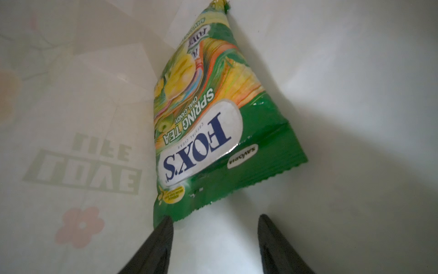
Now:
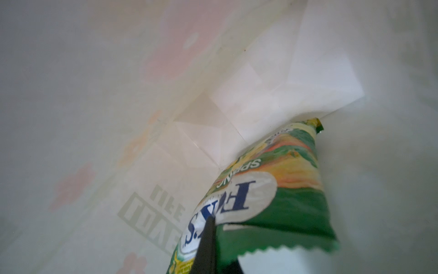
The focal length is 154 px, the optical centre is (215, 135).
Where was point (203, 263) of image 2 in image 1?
on the gripper
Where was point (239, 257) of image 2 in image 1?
moved
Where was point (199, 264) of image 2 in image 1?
on the gripper
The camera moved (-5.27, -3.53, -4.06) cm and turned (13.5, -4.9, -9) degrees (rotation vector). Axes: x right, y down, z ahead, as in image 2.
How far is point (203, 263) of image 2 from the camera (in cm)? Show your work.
Match in image 1: it moves with the camera, so can't triangulate
Depth by eye ≈ 6.0 cm
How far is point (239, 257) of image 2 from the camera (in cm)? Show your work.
Match in image 1: it moved, so can't triangulate
Depth by eye ≈ 6.1 cm
